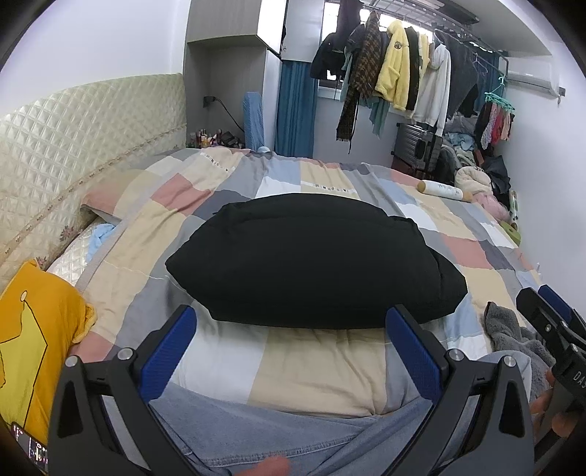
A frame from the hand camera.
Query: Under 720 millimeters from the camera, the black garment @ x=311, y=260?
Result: Yes
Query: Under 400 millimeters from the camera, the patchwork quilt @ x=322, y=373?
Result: Yes
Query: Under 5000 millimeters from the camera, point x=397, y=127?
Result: Yes
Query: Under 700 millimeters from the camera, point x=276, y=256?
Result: Yes
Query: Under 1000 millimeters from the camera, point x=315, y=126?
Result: No
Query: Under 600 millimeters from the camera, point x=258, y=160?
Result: No
